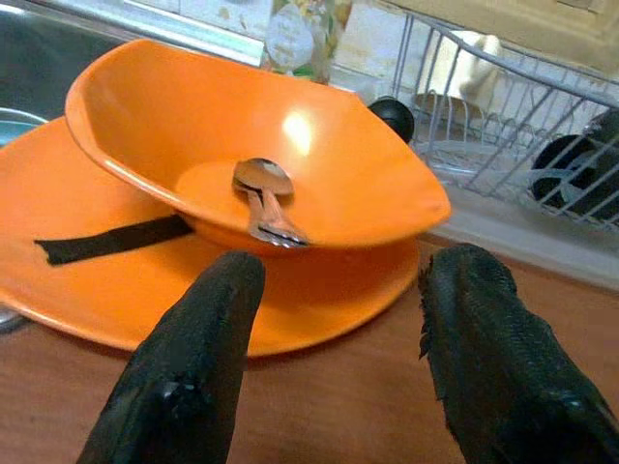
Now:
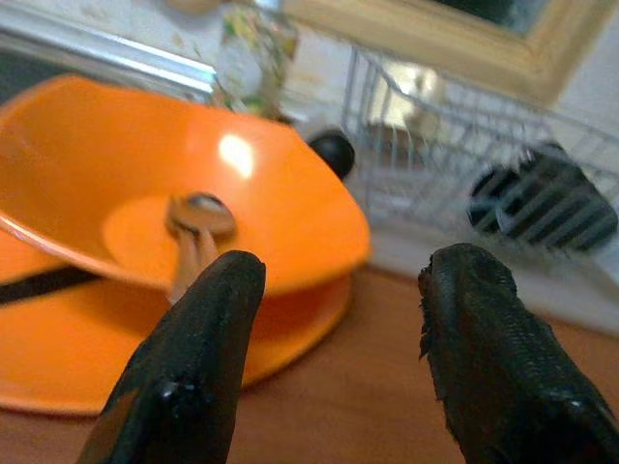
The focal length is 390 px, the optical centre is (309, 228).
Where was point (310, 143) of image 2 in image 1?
[371, 108]
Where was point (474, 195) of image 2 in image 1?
[538, 168]
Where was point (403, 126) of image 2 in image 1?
[460, 97]
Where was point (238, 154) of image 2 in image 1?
[297, 118]
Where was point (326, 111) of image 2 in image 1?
[376, 85]
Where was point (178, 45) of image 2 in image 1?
[224, 18]
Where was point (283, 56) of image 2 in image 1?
[336, 24]
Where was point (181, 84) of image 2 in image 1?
[229, 58]
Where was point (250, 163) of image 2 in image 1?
[309, 128]
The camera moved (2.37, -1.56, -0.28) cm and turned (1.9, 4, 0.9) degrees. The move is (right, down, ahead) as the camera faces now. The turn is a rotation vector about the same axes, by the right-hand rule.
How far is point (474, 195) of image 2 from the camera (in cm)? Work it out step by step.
Same point in image 1: (538, 168)
Lens distortion: small
With the camera's turn undone = (538, 168) rotated by (-1.9, -4, -0.9) degrees = (501, 180)
Parallax in x = 501 − 474 = 27 px
Pixels from centre = 501 − 309 = 192 px
Depth = (focal length × move right − pixels from centre × move ahead) / parallax = (390 × 2.37 − 192 × (-0.28)) / 27 = (924.3 − (-53.76)) / 27 = 978.06 / 27 = 36.2 cm
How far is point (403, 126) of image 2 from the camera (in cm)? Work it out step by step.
Same point in image 1: (460, 97)
Lens distortion: small
With the camera's turn undone = (460, 97) rotated by (-1.9, -4, -0.9) degrees = (426, 112)
Parallax in x = 426 − 403 = 23 px
Pixels from centre = 426 − 309 = 117 px
Depth = (focal length × move right − pixels from centre × move ahead) / parallax = (390 × 2.37 − 117 × (-0.28)) / 23 = (924.3 − (-32.76)) / 23 = 957.06 / 23 = 41.6 cm
